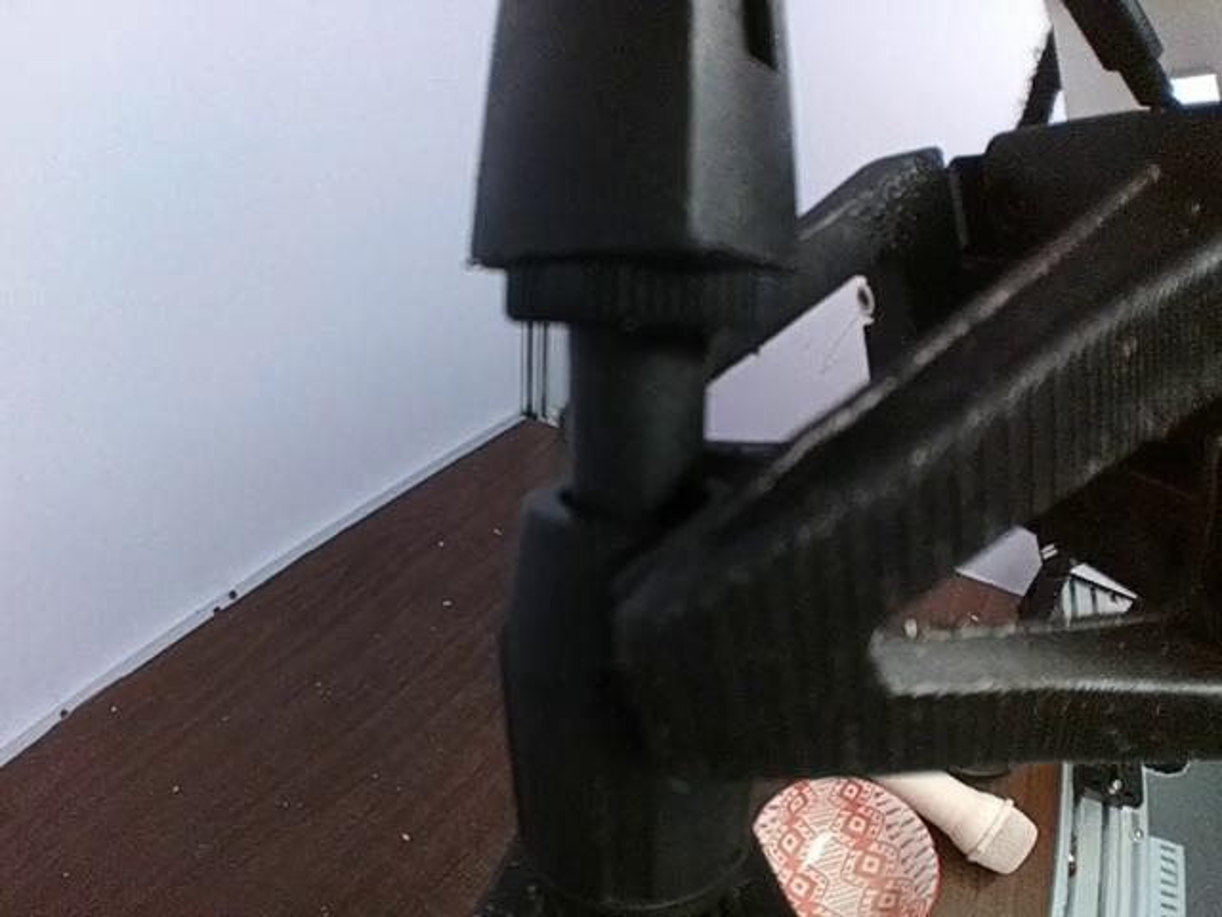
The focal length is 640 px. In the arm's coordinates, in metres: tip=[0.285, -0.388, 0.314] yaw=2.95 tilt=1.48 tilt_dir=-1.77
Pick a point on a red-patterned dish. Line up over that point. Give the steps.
Red-patterned dish: pixel (850, 851)
Going straight down, the gripper lands at: (634, 811)
Gap right in the image: about 0.156 m
Gap up in the image: about 0.134 m (as if seen from straight overhead; perspective puts the point's pixel below the landing spot)
Image right, in the arm's axes = (cos(yaw), sin(yaw)) = (cos(2.95), sin(2.95)) = (-0.982, 0.190)
Image up, in the arm's axes = (-sin(yaw), cos(yaw)) = (-0.190, -0.982)
Move = gap right * image right + gap up * image up = 0.156 * (-0.982, 0.190) + 0.134 * (-0.190, -0.982) = (-0.179, -0.102) m
Target = tip + move = (0.285, -0.388) + (-0.179, -0.102) = (0.106, -0.490) m
Length of the move = sqrt((-0.179)^2 + (-0.102)^2) = 0.206 m
Lined up already (within 0.02 m)? 0.206 >= 0.02, so no
